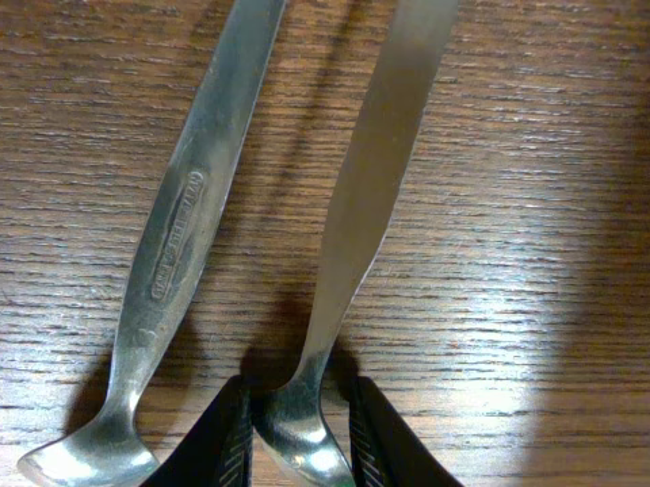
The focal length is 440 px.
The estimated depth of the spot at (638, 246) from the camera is 8.7 cm.
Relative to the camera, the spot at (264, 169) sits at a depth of 7.8 cm.
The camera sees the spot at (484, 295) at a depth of 9.0 cm.
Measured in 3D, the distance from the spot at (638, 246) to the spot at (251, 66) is 8.0 cm.
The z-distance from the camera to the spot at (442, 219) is 8.3 cm.
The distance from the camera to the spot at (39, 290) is 8.6 cm.
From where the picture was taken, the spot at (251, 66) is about 7.0 cm away.
